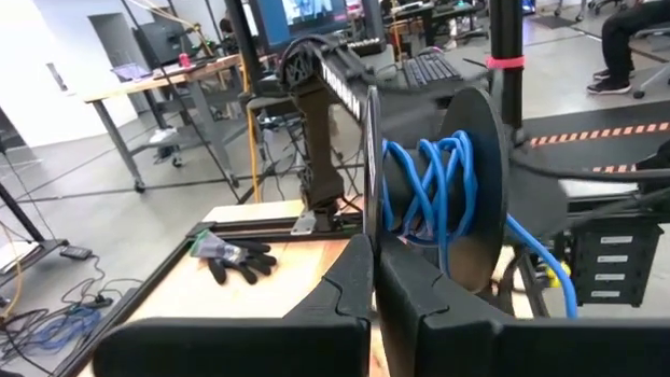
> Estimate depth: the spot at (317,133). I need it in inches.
22.9
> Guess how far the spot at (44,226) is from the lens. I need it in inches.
111.2
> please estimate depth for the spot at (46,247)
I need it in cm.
242.5
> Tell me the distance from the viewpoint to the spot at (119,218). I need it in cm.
286.4
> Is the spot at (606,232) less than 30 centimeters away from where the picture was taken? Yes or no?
no
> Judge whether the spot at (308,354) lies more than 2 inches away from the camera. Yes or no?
no
